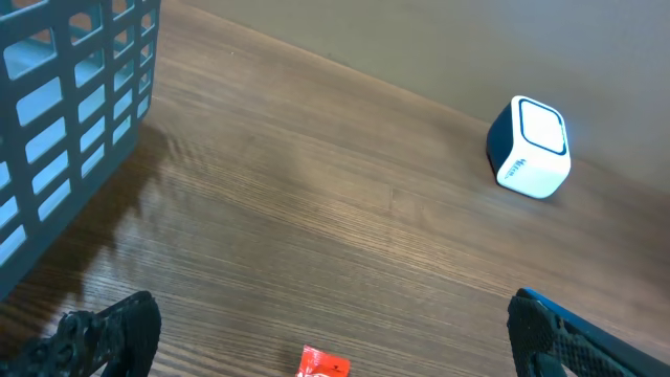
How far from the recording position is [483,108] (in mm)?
602

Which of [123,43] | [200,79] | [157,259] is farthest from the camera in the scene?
[200,79]

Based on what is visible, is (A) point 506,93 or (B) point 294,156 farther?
(A) point 506,93

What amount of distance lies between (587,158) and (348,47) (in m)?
0.49

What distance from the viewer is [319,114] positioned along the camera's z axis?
445 millimetres

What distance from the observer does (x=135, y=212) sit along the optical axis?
0.849 feet

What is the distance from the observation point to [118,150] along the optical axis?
0.855 feet

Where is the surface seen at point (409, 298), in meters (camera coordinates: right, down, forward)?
(0.062, 0.092, 0.286)

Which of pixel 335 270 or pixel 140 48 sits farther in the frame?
pixel 335 270

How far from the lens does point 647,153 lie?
2.012ft

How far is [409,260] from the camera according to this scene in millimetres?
317

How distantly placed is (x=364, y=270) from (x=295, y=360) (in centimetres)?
9.6

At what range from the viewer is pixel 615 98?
0.56 metres

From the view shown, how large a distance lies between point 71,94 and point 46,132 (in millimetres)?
26

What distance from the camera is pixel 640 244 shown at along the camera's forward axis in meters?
0.48

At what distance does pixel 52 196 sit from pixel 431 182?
1.182 ft

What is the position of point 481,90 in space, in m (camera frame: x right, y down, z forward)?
(0.249, -0.170, 0.582)

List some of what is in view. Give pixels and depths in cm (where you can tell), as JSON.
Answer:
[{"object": "red packet", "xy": [321, 363]}, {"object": "scanner", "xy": [529, 147], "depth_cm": 44.0}, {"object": "basket", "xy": [72, 105], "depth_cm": 17.0}]
